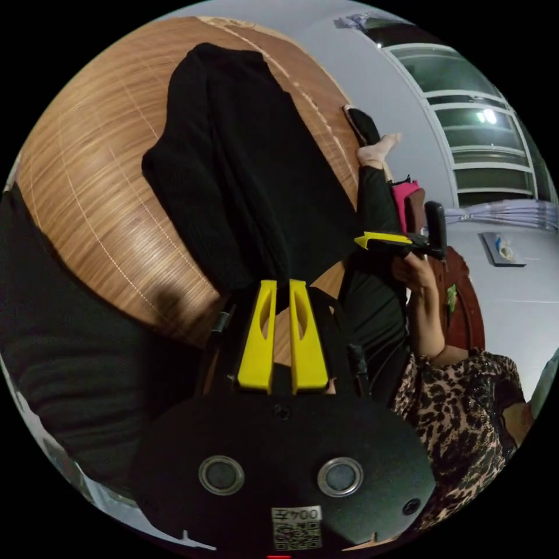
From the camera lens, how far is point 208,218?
20.8 cm

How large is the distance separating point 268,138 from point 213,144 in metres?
0.13

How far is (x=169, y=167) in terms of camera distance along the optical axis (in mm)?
159

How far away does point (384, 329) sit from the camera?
39.9 centimetres

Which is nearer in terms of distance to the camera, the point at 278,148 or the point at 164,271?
the point at 164,271

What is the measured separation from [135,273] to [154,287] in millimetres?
33

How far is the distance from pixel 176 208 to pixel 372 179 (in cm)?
71.8

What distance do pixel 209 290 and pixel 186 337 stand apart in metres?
0.08

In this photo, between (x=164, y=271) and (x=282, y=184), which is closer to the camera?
(x=164, y=271)

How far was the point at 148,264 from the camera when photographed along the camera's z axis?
0.582 ft

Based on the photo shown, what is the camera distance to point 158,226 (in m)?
0.18

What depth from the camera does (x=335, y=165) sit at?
462mm

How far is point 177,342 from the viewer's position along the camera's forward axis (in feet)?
0.66

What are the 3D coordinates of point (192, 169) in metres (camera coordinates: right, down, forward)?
(-0.126, -0.164, 0.180)

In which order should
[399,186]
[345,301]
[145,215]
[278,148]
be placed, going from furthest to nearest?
[399,186] → [345,301] → [278,148] → [145,215]

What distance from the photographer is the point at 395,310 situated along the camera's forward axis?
42.4cm

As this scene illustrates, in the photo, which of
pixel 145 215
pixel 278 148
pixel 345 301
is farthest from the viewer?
pixel 345 301

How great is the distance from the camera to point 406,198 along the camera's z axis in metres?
0.58

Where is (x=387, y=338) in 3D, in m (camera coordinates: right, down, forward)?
(0.295, 0.149, 0.384)

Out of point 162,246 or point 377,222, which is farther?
point 377,222

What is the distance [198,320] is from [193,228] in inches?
5.27

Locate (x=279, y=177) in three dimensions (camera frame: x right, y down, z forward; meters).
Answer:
(-0.003, -0.208, 0.280)

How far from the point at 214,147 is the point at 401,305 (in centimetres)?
61.6
